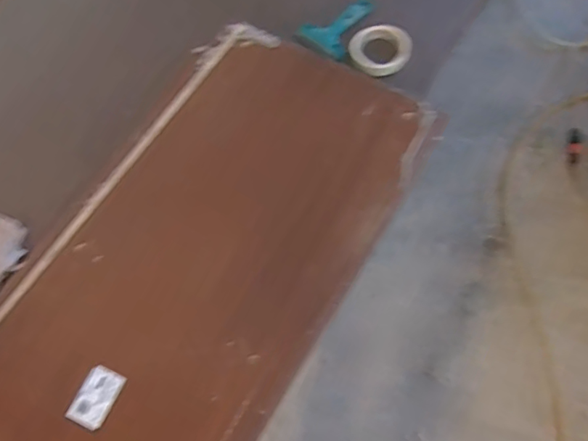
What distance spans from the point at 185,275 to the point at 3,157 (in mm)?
488

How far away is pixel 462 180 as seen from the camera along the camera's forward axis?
1488 millimetres

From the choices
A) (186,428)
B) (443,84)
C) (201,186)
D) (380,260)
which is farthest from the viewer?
(443,84)

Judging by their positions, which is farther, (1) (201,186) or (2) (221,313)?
(1) (201,186)

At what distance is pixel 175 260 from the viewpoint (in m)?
0.67

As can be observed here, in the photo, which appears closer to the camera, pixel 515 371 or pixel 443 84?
pixel 515 371

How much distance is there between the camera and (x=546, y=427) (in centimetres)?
117.7

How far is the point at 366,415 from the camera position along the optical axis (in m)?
1.25

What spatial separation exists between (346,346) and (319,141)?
71.5cm

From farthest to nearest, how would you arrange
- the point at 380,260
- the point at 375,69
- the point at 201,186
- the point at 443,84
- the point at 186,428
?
the point at 443,84
the point at 380,260
the point at 375,69
the point at 201,186
the point at 186,428

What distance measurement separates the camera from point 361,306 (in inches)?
52.48

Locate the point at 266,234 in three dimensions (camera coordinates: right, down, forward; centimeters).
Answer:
(-3.6, 1.8, 66.8)

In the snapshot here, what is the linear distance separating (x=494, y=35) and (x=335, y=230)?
127.7 centimetres

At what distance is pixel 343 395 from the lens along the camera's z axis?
4.138 ft

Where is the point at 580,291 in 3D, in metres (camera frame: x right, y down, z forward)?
(0.752, 0.186, 1.376)

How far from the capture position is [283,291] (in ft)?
2.07

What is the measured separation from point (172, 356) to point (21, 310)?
0.671 ft

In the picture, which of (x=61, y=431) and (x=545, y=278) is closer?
(x=61, y=431)

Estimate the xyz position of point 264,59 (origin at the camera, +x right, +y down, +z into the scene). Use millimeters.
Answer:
(-44, -242, 784)

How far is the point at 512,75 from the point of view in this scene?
5.153 ft

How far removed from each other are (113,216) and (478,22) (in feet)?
4.58

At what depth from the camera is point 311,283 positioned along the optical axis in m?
0.63

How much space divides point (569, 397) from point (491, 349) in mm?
219
